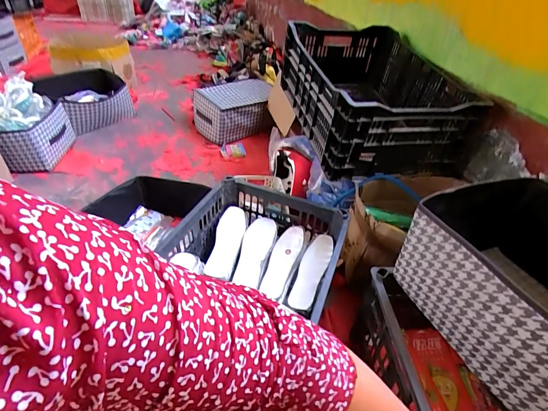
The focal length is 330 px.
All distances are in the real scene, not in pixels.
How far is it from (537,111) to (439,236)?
51.9 cm

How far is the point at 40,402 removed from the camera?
0.438 feet

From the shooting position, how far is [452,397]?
66.3cm

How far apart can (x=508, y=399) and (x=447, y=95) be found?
0.82 meters

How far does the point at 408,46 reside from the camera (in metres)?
1.10

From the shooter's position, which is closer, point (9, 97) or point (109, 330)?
point (109, 330)

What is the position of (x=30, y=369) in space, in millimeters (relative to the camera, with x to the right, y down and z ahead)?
(-98, 66, 132)

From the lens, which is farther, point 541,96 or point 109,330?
point 541,96

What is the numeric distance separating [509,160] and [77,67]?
91.02 inches

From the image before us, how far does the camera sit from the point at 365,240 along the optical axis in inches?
32.47

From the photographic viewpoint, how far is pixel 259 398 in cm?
23.4

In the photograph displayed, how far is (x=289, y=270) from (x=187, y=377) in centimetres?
59.5

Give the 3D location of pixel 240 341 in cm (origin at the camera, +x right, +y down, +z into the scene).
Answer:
(-2.3, 9.2, 22.2)

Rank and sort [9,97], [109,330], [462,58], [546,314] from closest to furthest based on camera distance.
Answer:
1. [109,330]
2. [546,314]
3. [462,58]
4. [9,97]

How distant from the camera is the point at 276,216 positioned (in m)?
0.88

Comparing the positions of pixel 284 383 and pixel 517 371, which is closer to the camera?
pixel 284 383

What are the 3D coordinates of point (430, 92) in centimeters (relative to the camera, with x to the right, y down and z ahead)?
(48.2, -34.9, 100.6)

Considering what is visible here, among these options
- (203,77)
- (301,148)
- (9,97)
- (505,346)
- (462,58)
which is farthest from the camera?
(203,77)

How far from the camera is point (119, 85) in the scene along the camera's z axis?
74.00 inches

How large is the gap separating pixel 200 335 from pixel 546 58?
96.4 centimetres

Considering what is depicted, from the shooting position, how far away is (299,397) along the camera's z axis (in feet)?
0.84

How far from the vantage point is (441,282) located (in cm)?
52.0

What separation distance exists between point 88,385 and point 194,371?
0.199 ft
